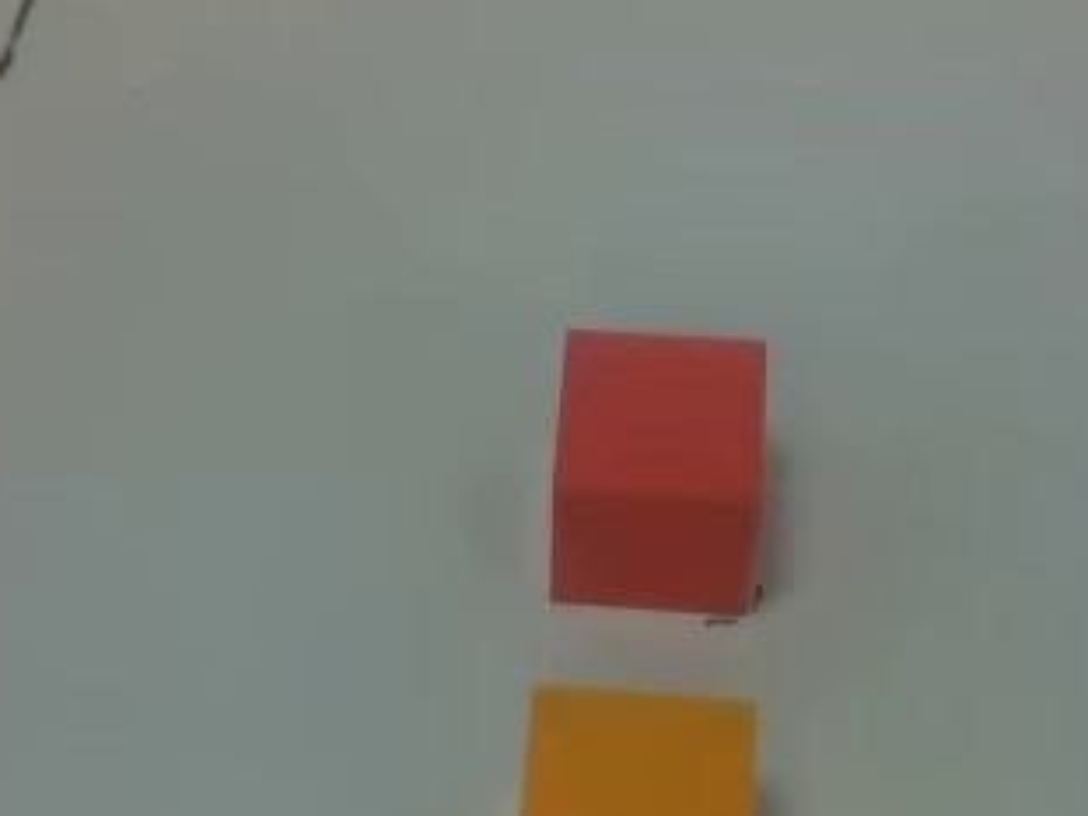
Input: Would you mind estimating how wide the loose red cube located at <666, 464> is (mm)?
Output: My estimate is 40 mm.
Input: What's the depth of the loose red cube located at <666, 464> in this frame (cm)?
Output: I'd say 41.1 cm.
